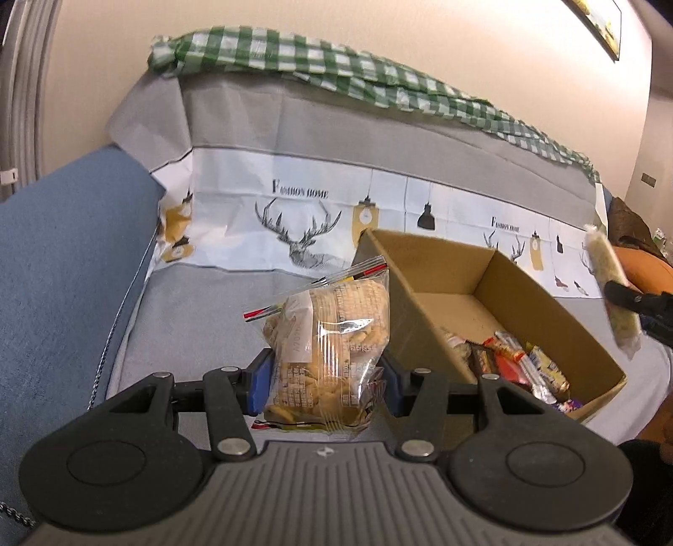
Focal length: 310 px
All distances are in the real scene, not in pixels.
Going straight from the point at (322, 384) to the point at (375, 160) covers 63.5 centimeters.
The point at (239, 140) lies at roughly 55.2 centimeters from the camera.
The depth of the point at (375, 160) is 66.5 centimeters.
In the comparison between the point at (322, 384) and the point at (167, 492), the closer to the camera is the point at (167, 492).
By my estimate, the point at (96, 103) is 55.9 centimeters from the camera.
